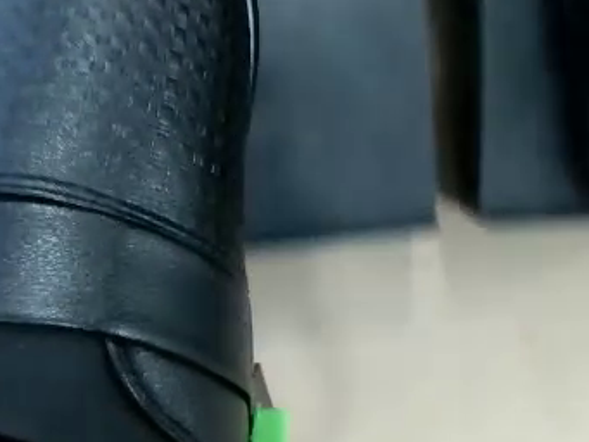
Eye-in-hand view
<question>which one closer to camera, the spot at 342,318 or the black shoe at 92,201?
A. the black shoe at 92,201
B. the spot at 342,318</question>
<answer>A</answer>
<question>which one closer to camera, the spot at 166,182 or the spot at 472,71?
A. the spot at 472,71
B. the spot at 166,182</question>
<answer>B</answer>
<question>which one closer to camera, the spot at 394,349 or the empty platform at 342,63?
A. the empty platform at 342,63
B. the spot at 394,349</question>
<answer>A</answer>
